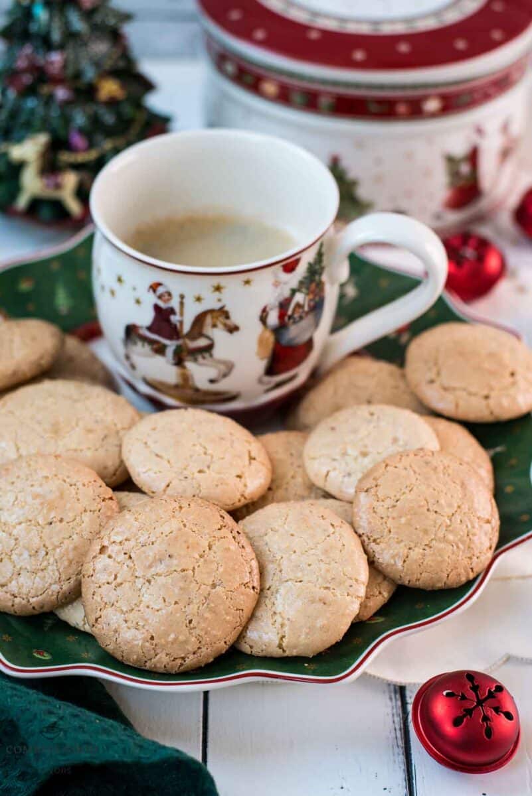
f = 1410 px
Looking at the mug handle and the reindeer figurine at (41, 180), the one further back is the reindeer figurine.
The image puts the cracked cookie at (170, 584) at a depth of 41.7 cm.
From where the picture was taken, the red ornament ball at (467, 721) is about 42.3 cm away.
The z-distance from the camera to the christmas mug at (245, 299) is 47.2 cm.
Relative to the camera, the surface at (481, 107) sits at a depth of 57.8 cm.
